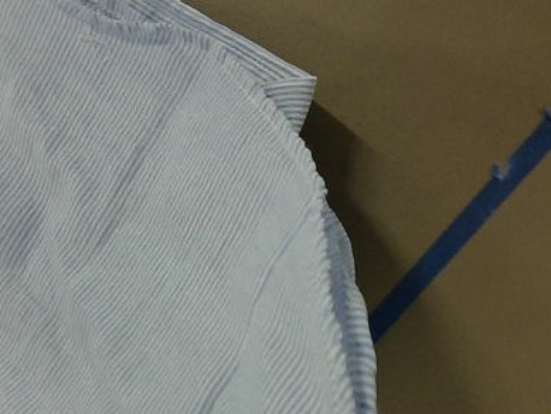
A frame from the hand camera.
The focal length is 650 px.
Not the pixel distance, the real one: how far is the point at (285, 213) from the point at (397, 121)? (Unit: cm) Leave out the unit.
8.0
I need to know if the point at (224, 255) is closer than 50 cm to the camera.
Yep
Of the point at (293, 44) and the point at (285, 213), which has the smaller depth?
point at (285, 213)
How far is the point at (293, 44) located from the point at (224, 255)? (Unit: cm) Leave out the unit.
10.0
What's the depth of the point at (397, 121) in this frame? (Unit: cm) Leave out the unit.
27.5
